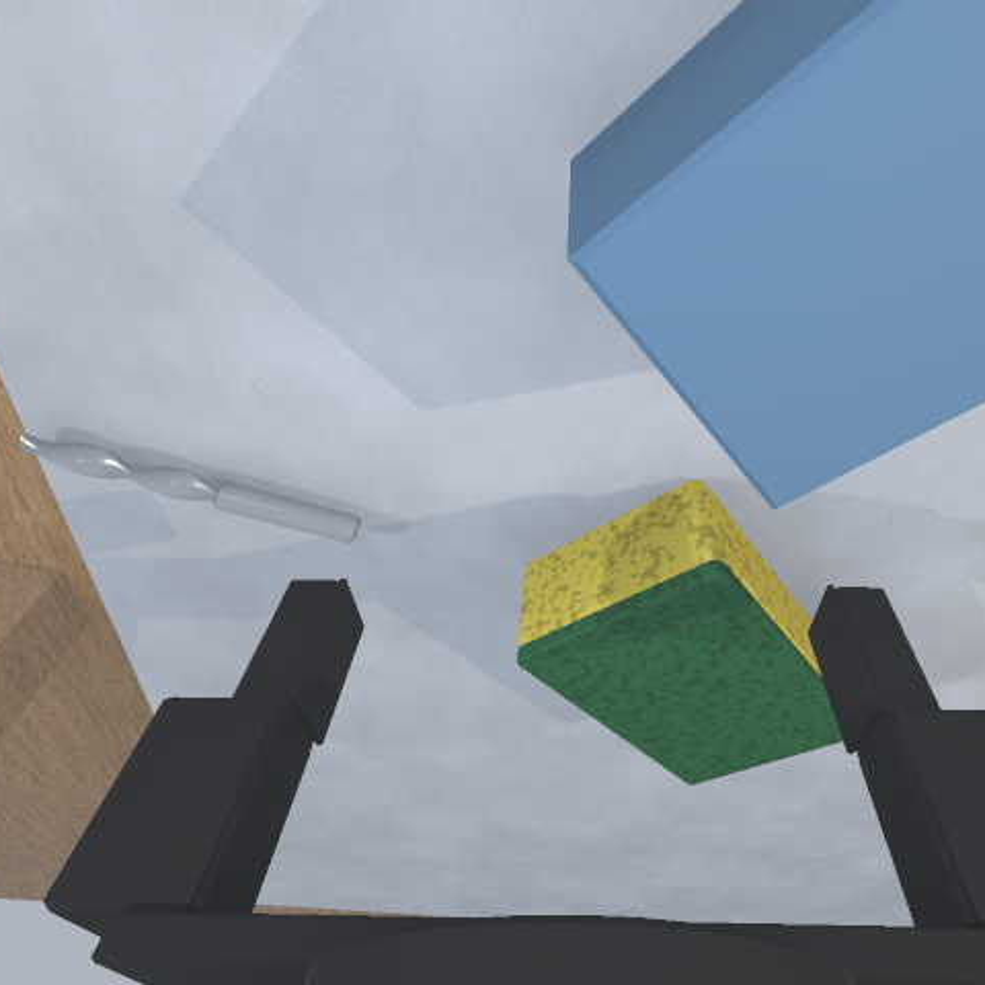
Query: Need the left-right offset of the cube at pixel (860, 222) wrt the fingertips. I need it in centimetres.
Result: I'd say 3.5 cm right.
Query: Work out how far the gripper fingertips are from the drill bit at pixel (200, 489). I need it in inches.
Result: Something like 4.9 in.
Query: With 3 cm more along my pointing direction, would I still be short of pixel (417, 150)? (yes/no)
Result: yes
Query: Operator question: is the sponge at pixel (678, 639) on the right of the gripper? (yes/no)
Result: yes
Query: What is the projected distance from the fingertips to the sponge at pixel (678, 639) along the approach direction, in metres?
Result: It's 0.013 m.
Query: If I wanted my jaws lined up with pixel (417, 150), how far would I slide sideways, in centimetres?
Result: About 3.6 cm left.
